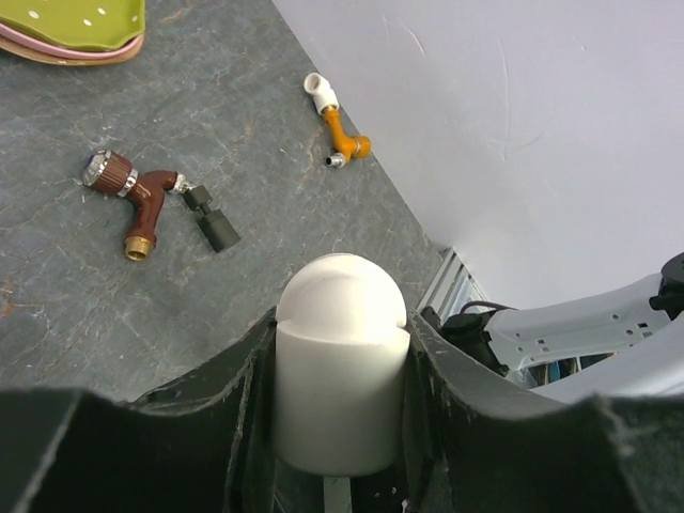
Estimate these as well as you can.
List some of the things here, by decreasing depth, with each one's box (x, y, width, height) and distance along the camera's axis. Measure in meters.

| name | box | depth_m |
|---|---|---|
| orange faucet | [304, 73, 67, 95] | 0.687 |
| pink tray | [0, 24, 140, 36] | 0.374 |
| brown faucet | [83, 151, 103, 110] | 0.364 |

